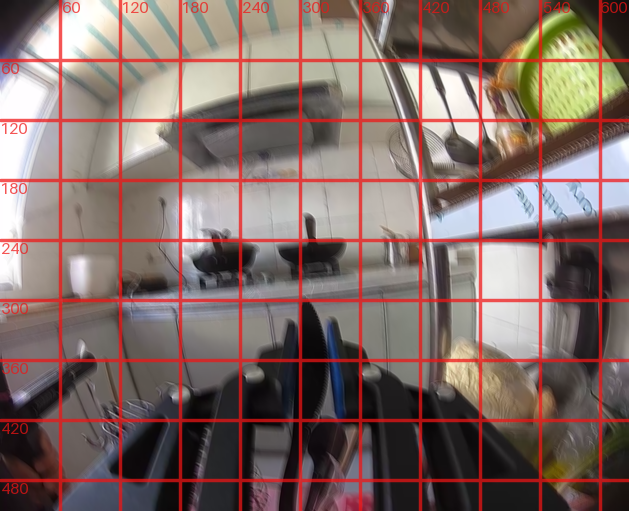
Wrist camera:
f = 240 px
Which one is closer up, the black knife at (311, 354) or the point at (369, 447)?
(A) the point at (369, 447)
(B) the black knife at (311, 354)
(B) the black knife at (311, 354)
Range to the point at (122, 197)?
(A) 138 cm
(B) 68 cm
(A) 138 cm
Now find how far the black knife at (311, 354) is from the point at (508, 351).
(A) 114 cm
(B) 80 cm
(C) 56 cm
(B) 80 cm
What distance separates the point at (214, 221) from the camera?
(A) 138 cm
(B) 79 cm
(A) 138 cm
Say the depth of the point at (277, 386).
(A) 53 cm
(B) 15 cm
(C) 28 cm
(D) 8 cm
(D) 8 cm
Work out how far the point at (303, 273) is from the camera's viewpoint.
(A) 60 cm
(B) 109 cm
(B) 109 cm
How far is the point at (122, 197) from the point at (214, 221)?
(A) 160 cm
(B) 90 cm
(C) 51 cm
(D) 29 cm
(B) 90 cm
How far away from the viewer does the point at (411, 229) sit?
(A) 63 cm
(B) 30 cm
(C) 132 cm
(C) 132 cm
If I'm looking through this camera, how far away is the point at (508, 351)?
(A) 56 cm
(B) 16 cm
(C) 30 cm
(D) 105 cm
(A) 56 cm
